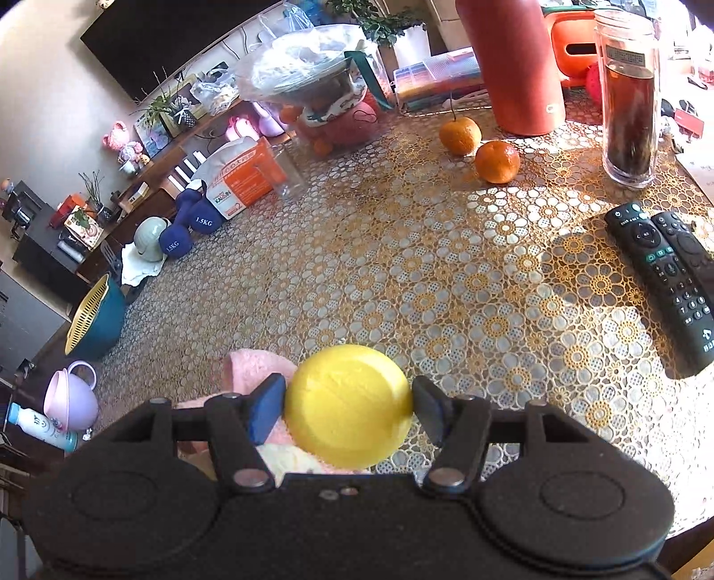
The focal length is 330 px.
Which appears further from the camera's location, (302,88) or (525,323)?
(302,88)

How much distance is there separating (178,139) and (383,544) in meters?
2.060

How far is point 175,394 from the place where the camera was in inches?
14.50

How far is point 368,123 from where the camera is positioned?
1.477ft

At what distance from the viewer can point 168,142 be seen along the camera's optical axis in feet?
5.469

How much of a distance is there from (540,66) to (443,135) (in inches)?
6.07

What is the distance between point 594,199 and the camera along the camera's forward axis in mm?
248

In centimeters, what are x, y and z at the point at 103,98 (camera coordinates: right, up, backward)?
(-154.8, 129.2, -134.3)

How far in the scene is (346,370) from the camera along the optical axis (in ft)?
0.422

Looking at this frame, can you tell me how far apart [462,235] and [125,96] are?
220.6 cm

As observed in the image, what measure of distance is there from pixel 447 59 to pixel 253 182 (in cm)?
40.4

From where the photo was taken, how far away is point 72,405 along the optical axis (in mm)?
388

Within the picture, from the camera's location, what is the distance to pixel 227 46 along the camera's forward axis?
52.99 inches

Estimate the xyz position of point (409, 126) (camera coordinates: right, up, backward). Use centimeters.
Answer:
(9.2, 27.5, -45.6)

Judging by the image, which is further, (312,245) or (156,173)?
(156,173)

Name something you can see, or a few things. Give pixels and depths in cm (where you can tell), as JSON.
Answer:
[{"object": "yellow-lidded bottle", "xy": [348, 404], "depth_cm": 12.5}, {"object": "plush toy", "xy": [290, 460]}, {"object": "pink cloth", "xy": [252, 370]}, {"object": "yellow-blue basket", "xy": [96, 319], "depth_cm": 46.8}, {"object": "orange tissue box", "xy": [243, 174], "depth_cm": 48.7}, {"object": "bagged fruit bowl", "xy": [313, 85], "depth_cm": 39.2}]

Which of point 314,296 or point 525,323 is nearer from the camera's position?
point 525,323

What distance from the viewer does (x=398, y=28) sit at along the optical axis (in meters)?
1.140
